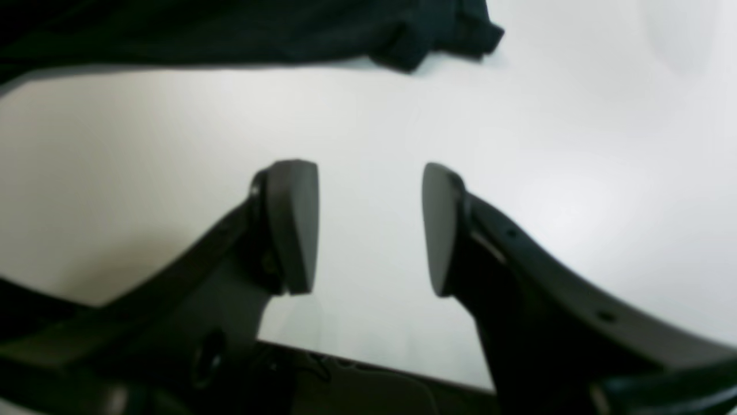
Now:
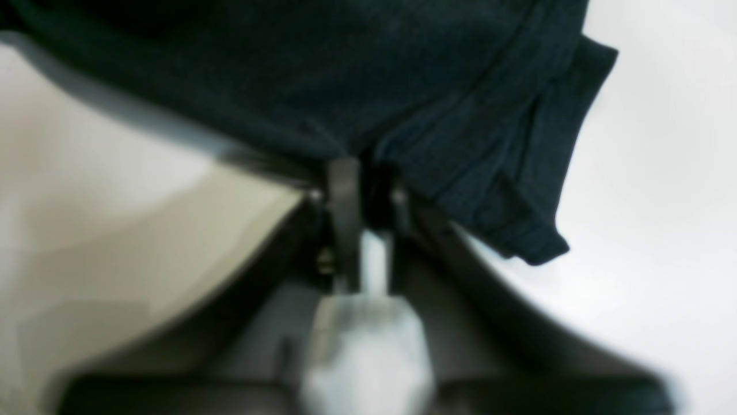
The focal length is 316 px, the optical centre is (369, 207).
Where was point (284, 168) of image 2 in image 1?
[304, 57]
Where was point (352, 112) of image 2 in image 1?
[333, 18]
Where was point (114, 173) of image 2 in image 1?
[204, 85]
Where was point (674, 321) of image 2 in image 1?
[549, 86]
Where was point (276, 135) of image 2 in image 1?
[296, 35]
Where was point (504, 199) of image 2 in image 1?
[430, 38]
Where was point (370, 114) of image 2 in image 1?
[343, 17]
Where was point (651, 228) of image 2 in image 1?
[517, 42]
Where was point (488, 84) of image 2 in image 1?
out of view
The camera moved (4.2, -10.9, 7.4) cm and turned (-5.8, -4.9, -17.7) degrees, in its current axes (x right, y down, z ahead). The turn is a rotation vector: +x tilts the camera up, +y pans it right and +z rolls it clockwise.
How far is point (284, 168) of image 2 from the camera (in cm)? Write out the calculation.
In image 1: (304, 57)
Lens distortion: small
Without the rotation = (304, 57) rotated by (5.8, 4.9, 17.7) degrees = (384, 8)
Disparity in y = 8 - 168 = -160 px
Pixels from centre = 8 - 207 = -199 px
Depth = (focal length · move down - pixels from centre · move ahead) / disparity = (316 · (-10.9) - (-199) · 7.4) / (-160) = (-3444.4 - (-1472.6)) / (-160) = -1971.8 / (-160) = 12.3 cm
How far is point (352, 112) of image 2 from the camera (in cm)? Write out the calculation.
In image 1: (333, 18)
Lens distortion: small
Without the rotation = (333, 18) rotated by (5.8, 4.9, 17.7) degrees = (427, -26)
Disparity in y = -26 - 112 = -138 px
Pixels from centre = -26 - 207 = -233 px
Depth = (focal length · move down - pixels from centre · move ahead) / disparity = (316 · (-10.9) - (-233) · 7.4) / (-138) = (-3444.4 - (-1724.2)) / (-138) = -1720.2 / (-138) = 12.5 cm
